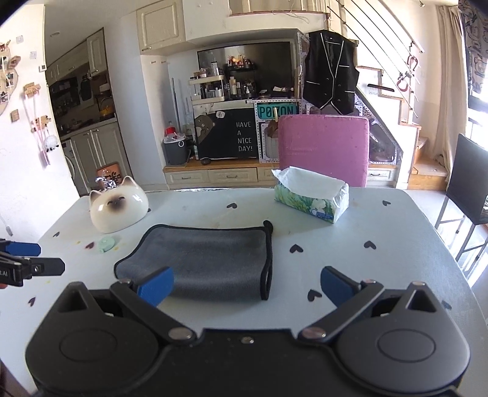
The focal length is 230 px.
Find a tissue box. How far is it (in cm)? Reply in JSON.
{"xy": [321, 196], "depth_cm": 46.6}
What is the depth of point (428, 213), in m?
1.62
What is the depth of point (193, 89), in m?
1.99
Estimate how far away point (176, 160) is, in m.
2.26
